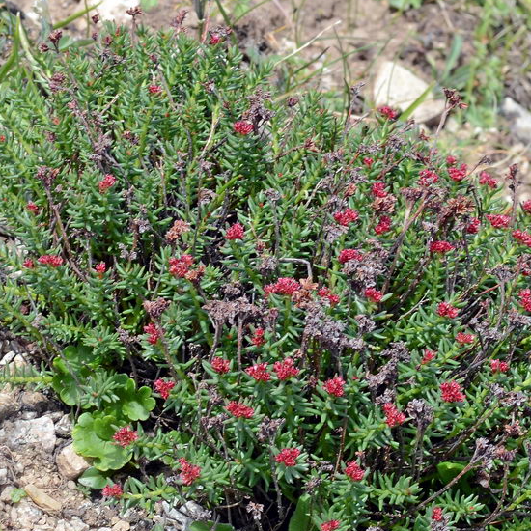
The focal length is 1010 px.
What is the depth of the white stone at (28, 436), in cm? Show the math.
Edges: (5, 433), (56, 433)
True size ≈ 16.7 cm
Apparent size = 56 - 5 = 51 px
Depth = focal length * true size / apparent size = 1010 * 16.7 / 51 = 330.7 cm
